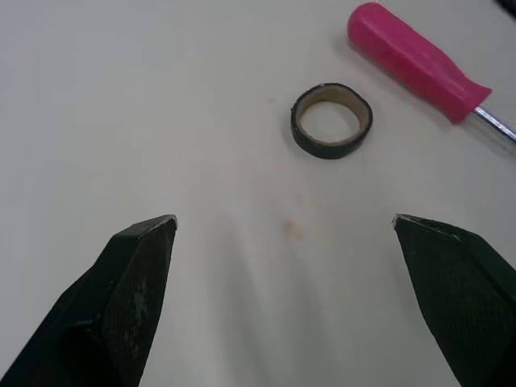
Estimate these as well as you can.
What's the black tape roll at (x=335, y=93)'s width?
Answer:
4.3cm.
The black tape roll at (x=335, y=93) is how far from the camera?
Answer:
17.9cm.
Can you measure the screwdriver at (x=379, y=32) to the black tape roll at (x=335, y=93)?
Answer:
3.9cm.
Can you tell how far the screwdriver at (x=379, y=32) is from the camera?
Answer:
17.2cm.
